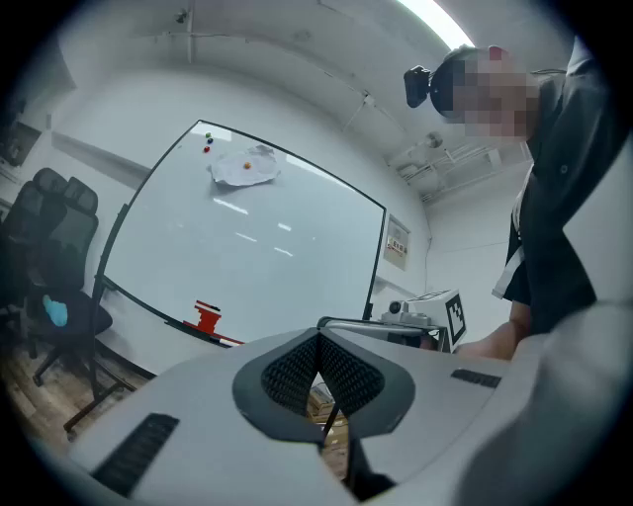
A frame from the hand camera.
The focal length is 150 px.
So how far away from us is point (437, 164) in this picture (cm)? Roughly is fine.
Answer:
Around 144 cm.
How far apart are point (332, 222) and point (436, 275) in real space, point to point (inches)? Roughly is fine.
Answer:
69 in or so.
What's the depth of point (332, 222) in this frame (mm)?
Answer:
691 mm, roughly.
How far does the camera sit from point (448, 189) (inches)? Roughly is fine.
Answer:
65 in from the camera.
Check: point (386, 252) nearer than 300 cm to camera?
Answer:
Yes
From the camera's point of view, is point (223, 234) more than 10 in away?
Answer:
Yes
